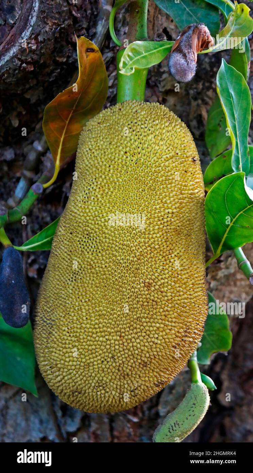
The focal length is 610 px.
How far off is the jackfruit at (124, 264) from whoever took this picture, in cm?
approx. 66.9 cm
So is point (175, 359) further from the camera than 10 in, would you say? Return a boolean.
true
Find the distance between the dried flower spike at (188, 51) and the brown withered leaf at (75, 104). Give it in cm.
approx. 15.7 cm
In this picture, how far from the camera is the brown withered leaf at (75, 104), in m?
approx. 0.743 m
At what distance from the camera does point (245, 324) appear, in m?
approx. 1.021 m
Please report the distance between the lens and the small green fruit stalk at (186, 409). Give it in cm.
approx. 69.1 cm
